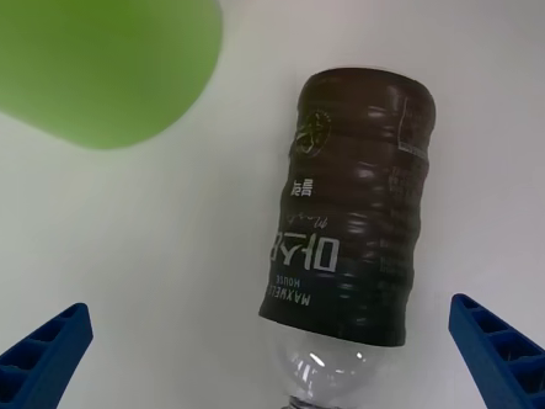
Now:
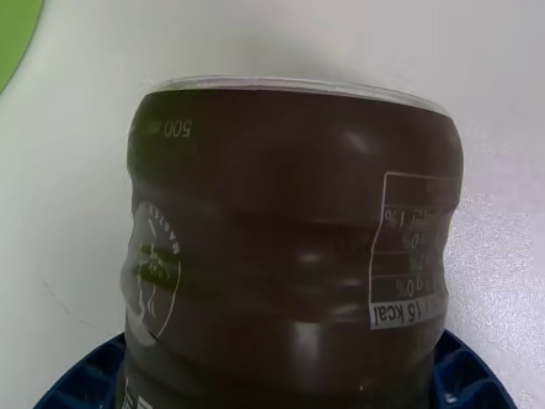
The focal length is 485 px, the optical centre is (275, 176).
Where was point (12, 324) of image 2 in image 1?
[192, 224]
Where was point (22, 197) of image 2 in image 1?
[201, 157]
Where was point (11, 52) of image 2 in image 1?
[202, 85]
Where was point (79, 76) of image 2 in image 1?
[234, 97]
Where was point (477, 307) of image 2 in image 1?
[437, 195]
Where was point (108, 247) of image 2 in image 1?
[248, 179]
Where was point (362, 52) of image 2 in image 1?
hidden
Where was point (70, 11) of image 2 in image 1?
[231, 67]
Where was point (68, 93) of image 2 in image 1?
[228, 105]
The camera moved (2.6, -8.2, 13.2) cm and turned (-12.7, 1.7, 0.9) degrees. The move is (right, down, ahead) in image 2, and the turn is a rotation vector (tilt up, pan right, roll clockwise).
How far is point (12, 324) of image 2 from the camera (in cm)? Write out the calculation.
Same point in image 1: (192, 224)
Lens distortion: small
Corrected for the turn = (192, 224) rotated by (12.7, -1.7, -0.9) degrees = (177, 117)
Shift in y = 117 - 324 = -207 px
Pixels from centre = 117 - 176 = -59 px
Depth = (focal length · move down - pixels from centre · move ahead) / shift = (485 · (-8.2) - (-59) · 13.2) / (-207) = (-3977 - (-778.8)) / (-207) = -3198.2 / (-207) = 15.5 cm
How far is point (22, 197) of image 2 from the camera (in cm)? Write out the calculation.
Same point in image 1: (201, 157)
Lens distortion: small
Corrected for the turn = (201, 157) rotated by (12.7, -1.7, -0.9) degrees = (182, 48)
Shift in x = 182 - 22 = 160 px
Pixels from centre = 182 - 275 = -93 px
Depth = (focal length · move right - pixels from centre · move ahead) / shift = (485 · 2.6 - (-93) · 13.2) / 160 = (1261 - (-1227.6)) / 160 = 2488.6 / 160 = 15.6 cm
